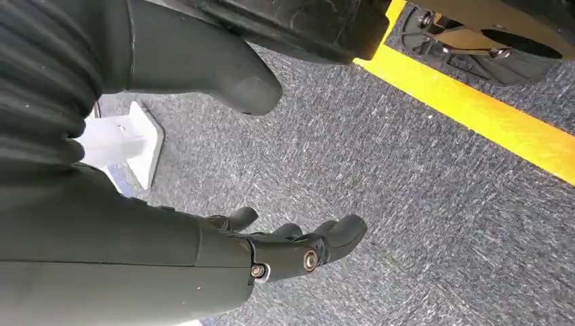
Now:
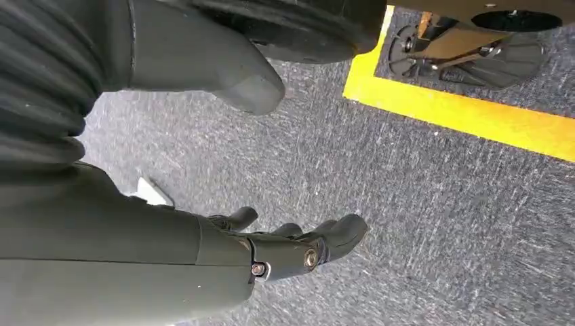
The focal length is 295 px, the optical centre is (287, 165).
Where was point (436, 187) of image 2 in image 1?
[417, 168]
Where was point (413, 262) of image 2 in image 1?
[380, 231]
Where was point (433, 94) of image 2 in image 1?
[438, 76]
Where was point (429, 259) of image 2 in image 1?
[394, 231]
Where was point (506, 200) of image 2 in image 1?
[476, 193]
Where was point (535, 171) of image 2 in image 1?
[510, 172]
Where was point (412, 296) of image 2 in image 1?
[371, 259]
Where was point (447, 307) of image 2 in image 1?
[399, 274]
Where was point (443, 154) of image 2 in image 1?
[432, 138]
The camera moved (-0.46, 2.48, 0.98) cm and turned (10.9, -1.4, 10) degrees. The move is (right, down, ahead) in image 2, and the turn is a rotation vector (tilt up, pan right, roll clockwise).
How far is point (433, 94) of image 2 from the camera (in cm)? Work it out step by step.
Same point in image 1: (438, 76)
Lens distortion: small
With the camera's turn undone = (438, 76) rotated by (-10.9, 1.4, -10) degrees = (428, 109)
Disparity in y = 109 - 94 = 15 px
Pixels from centre = 109 - 165 = -56 px
Depth = (focal length * move down - pixels from centre * move ahead) / disparity = (295 * 2.48 - (-56) * 0.98) / 15 = (731.6 - (-54.88)) / 15 = 786.48 / 15 = 52.4 cm
